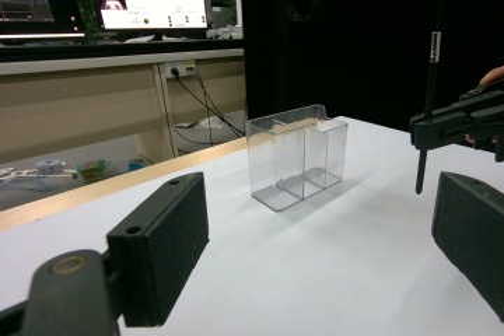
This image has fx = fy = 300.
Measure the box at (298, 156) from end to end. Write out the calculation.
True size ≈ 12.0 cm
Opposite edges: (295, 109), (301, 198)
Apparent size = √((301 − 295)² + (198 − 109)²) = 89 px
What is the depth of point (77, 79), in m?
1.326
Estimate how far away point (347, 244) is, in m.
0.322
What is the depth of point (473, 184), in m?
0.087
